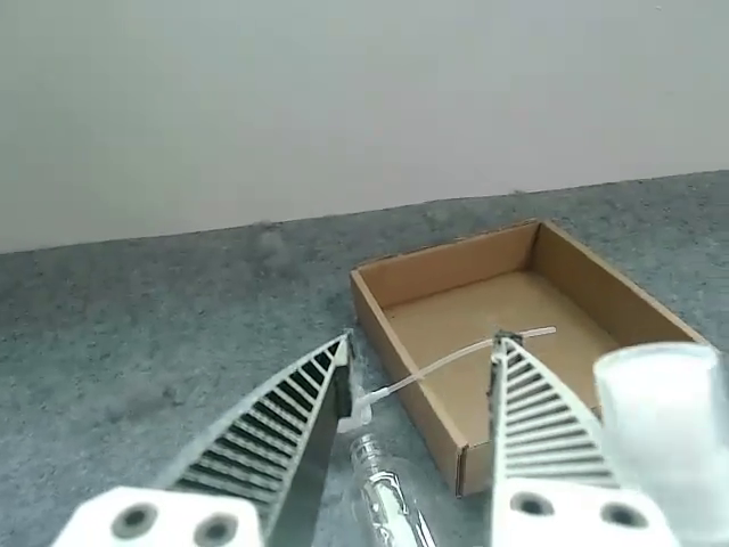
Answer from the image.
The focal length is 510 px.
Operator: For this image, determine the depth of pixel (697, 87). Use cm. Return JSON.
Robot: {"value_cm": 46.0}
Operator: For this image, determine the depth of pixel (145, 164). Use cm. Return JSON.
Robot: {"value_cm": 43.8}
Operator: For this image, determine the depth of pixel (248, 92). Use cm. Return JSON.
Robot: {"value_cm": 41.6}
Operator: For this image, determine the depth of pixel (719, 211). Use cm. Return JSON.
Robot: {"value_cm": 45.1}
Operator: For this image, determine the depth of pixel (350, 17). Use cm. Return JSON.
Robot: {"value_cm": 39.5}
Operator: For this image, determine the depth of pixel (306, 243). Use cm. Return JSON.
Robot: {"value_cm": 44.8}
